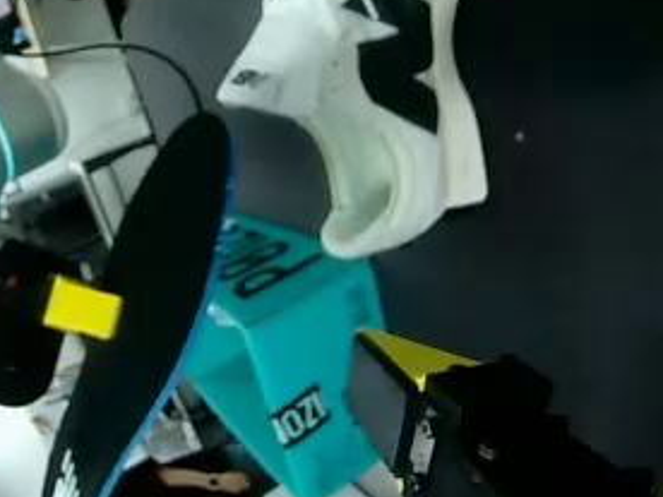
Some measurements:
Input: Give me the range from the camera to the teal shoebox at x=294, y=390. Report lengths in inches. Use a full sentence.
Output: Along the camera's viewing axis, the teal shoebox at x=294, y=390 is 20.2 inches out.
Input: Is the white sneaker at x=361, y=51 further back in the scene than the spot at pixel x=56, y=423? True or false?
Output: false
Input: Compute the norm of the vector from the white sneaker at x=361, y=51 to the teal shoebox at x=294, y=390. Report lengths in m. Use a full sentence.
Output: Taking depth into account, the white sneaker at x=361, y=51 and the teal shoebox at x=294, y=390 are 0.347 metres apart.
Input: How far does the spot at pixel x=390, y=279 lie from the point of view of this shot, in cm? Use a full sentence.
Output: The depth of the spot at pixel x=390, y=279 is 53.0 centimetres.
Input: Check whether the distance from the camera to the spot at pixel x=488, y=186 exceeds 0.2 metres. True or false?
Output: true
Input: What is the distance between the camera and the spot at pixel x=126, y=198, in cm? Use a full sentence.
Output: From the lens, the spot at pixel x=126, y=198 is about 316.5 centimetres away.
